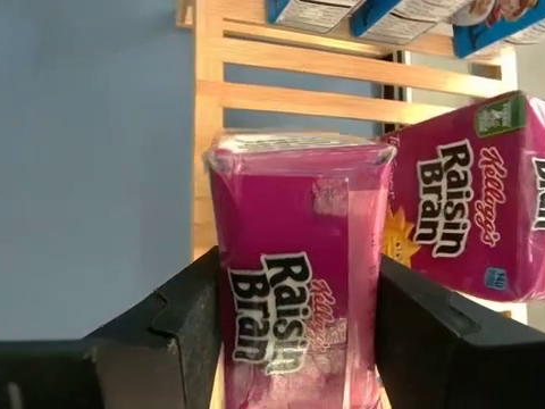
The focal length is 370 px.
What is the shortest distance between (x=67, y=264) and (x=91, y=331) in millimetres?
67

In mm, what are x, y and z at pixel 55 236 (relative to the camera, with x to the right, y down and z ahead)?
(-200, 30, 333)

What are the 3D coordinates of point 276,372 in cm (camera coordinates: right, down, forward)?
(0.1, 3.8, 8.3)

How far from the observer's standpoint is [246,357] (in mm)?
82

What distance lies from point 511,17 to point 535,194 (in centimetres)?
17.5

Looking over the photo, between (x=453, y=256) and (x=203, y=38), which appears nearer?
(x=453, y=256)

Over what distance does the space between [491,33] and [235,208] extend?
257 millimetres

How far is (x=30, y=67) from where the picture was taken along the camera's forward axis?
329 millimetres

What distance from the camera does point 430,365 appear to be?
69mm

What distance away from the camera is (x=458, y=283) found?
0.464 feet

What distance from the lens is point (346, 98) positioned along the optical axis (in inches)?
9.49

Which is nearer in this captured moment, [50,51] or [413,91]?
[413,91]

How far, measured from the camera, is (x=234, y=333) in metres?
0.082

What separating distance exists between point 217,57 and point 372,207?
6.66 inches

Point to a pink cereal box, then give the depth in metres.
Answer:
(504, 205), 0.127 metres

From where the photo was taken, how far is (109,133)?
351 mm

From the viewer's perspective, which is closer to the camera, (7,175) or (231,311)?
(231,311)

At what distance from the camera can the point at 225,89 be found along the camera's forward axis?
21.6cm
